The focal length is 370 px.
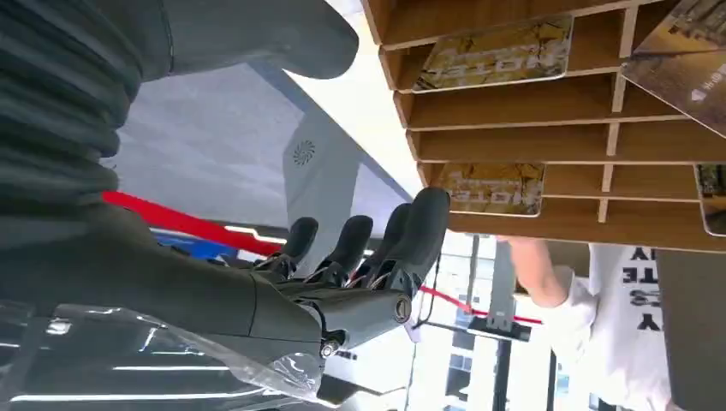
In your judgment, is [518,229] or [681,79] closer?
[681,79]

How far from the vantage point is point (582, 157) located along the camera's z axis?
0.605 ft

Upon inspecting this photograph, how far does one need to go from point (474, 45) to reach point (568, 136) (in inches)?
3.07

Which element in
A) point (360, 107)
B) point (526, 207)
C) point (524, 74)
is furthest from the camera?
point (360, 107)

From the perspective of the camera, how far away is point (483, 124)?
0.191 meters

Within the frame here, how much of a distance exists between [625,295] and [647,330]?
0.078m

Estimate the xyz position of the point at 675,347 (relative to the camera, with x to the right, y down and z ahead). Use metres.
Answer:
(0.214, 0.096, 0.252)

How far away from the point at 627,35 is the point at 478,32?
0.055 metres

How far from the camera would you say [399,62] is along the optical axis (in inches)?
7.68

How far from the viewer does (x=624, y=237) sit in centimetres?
21.0

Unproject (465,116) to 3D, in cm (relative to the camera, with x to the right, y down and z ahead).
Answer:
(5.4, -4.9, 19.8)

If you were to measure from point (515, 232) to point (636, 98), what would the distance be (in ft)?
0.338

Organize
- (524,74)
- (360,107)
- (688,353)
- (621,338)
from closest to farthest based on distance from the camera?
(524,74), (688,353), (360,107), (621,338)

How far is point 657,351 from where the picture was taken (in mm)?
754

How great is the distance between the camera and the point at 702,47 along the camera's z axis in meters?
0.133

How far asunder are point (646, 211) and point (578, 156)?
6.5cm

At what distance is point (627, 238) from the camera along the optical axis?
0.687ft

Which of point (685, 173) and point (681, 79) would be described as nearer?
point (681, 79)

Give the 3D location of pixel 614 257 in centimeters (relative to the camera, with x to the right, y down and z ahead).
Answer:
(57.3, 11.2, 83.9)

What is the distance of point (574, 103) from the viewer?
0.565 feet

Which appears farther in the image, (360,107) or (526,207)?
(360,107)

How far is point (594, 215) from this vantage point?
22.1cm

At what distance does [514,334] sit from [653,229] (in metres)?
3.320
